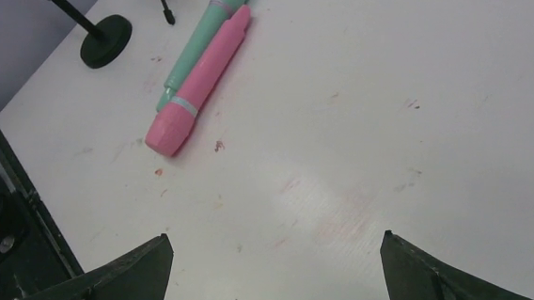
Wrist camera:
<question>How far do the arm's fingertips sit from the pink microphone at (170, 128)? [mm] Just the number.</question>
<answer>349</answer>
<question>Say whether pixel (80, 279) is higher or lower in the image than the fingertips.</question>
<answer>lower</answer>
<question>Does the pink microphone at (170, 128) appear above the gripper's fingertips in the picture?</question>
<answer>yes</answer>
